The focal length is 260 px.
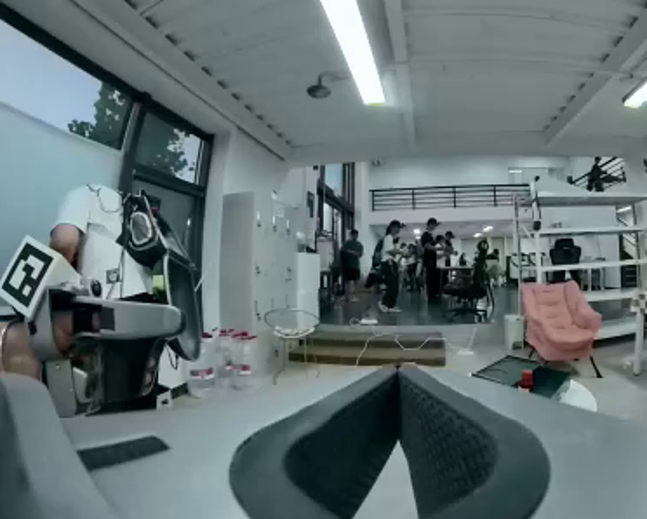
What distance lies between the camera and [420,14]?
1389 millimetres

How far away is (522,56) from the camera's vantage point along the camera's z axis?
1.471 meters

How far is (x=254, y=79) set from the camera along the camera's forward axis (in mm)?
2412

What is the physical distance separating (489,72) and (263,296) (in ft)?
10.591

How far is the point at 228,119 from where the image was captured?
279.7cm

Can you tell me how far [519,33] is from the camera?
1.260m

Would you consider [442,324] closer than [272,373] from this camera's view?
No

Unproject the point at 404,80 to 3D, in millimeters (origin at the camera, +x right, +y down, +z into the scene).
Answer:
(642, -1596, 1959)

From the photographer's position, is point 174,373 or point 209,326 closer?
point 174,373

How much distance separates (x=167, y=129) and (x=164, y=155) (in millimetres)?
280

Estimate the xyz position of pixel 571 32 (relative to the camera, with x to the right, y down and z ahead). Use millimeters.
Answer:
(1820, -1828, 1014)

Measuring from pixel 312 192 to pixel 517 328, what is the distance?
4130 millimetres

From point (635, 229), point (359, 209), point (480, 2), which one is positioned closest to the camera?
point (480, 2)

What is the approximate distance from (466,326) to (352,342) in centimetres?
150.4

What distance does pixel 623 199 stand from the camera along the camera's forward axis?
6.117 ft

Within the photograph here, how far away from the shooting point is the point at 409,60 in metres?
1.867

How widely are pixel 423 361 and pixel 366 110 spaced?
296.9 centimetres

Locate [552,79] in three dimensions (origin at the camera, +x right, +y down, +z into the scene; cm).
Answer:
(214.8, -180.9, 158.9)

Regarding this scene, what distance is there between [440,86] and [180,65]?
8.334 feet

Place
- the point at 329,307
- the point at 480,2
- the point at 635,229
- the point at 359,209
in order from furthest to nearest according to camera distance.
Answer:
the point at 359,209 → the point at 329,307 → the point at 635,229 → the point at 480,2

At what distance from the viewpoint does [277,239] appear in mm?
3118

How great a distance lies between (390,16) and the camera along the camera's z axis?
1.292 m

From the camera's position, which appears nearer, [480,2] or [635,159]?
[480,2]
